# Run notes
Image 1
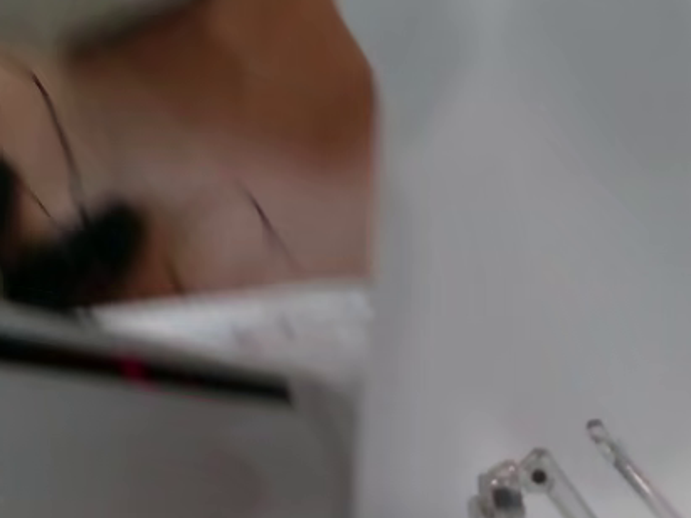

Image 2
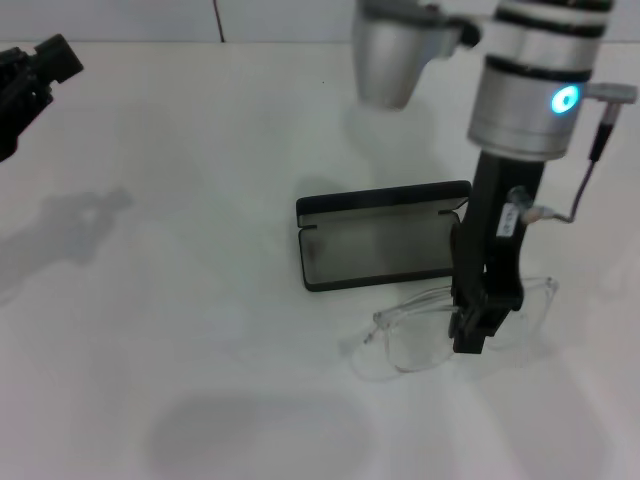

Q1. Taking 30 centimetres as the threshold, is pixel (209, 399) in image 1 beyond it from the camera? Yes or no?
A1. yes

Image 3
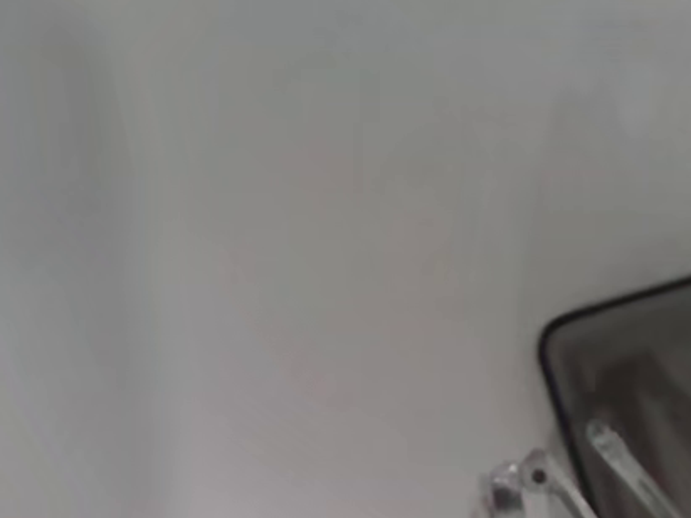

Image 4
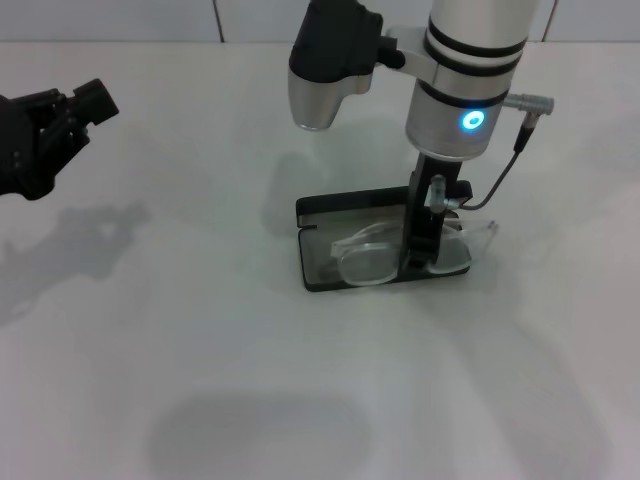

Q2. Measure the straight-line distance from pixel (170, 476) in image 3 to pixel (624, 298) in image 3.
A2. They're about 12.1 centimetres apart.

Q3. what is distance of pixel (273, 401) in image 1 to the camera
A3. Maybe 68.0 centimetres.

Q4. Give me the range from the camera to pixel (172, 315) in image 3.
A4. 26.1 centimetres.

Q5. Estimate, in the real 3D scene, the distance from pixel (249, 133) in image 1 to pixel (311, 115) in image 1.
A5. I get 8.7 centimetres.

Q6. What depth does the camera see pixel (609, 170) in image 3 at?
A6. Maybe 25.1 centimetres.

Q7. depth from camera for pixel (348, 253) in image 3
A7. 25.7 centimetres from the camera.

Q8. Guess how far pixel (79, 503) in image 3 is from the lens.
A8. Roughly 25.9 centimetres.

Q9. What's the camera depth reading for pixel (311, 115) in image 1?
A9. I'd estimate 119.3 centimetres.

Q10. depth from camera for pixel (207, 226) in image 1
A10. That's 124.0 centimetres.

